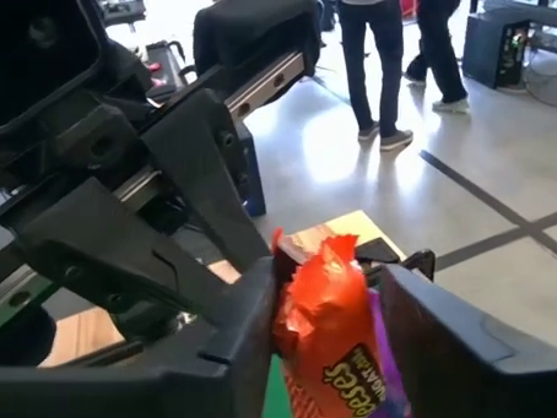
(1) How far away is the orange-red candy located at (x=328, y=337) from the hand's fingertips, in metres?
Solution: 0.019 metres
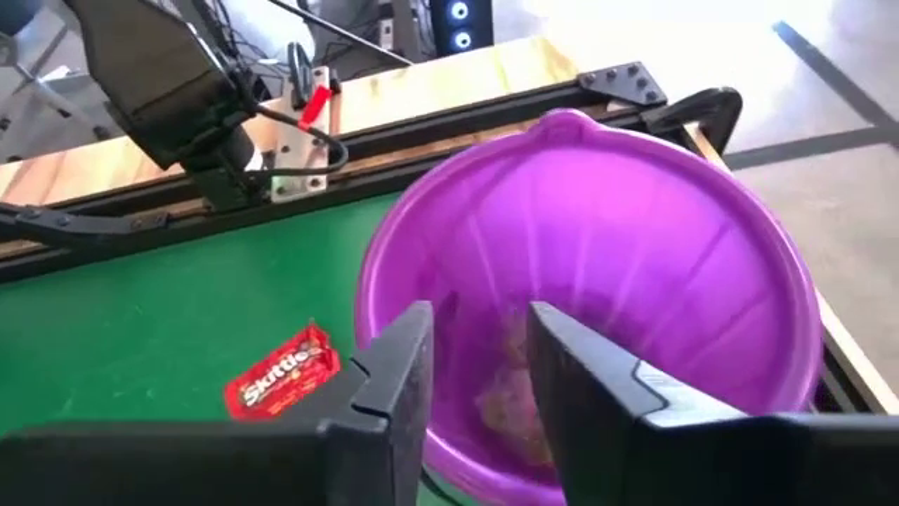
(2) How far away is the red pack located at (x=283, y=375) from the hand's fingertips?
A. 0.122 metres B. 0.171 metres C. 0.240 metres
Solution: C
